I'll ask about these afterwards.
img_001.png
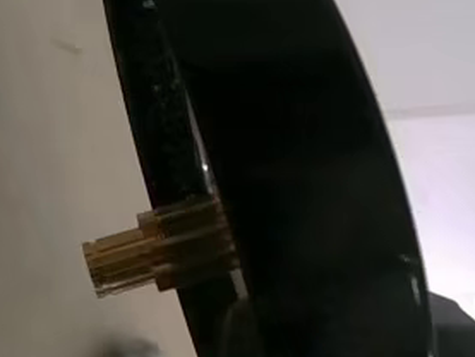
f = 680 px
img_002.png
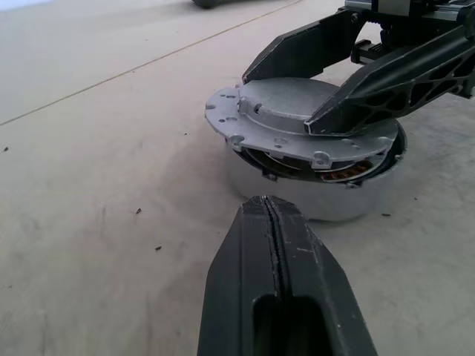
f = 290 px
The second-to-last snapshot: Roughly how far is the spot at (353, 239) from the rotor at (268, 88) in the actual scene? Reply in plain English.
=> The spot at (353, 239) and the rotor at (268, 88) sit about 0.016 m from each other.
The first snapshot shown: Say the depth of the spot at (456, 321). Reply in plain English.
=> The camera is separated from the spot at (456, 321) by 0.074 m.
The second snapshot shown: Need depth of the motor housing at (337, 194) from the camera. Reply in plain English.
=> The estimated depth of the motor housing at (337, 194) from the camera is 0.126 m.
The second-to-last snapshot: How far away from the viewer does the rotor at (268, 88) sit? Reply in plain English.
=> The rotor at (268, 88) has a depth from the camera of 0.064 m.
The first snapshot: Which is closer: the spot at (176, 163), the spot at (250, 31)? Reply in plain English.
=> The spot at (176, 163) and the spot at (250, 31) differ in depth, and the closer of them is the spot at (250, 31).
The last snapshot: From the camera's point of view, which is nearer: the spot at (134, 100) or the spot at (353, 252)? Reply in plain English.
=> Between the spot at (134, 100) and the spot at (353, 252), the one more in the foreground is the spot at (353, 252).
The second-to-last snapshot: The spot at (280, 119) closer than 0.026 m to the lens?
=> No.
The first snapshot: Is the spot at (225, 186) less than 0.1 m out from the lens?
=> Yes.
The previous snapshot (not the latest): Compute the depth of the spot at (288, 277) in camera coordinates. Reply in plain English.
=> The image puts the spot at (288, 277) at a depth of 0.061 m.
